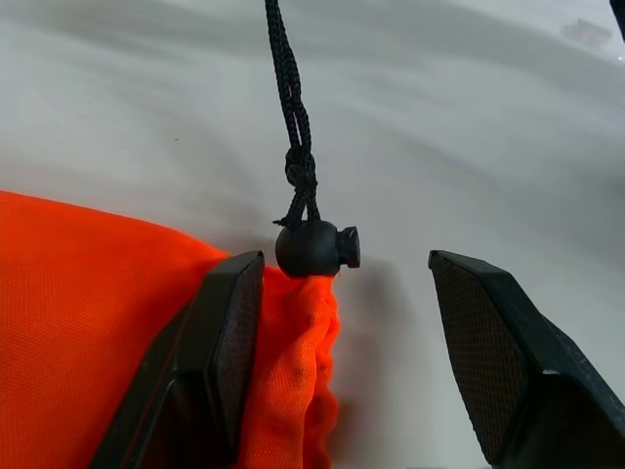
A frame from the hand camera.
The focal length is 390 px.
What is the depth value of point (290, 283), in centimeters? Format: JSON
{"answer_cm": 10.7}
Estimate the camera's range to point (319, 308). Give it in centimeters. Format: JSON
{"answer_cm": 9.6}
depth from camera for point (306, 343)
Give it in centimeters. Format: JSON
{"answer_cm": 8.6}
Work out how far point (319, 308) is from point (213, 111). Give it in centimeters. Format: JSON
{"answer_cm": 9.4}
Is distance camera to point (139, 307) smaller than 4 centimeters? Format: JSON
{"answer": false}
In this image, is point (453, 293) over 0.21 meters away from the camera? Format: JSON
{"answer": false}
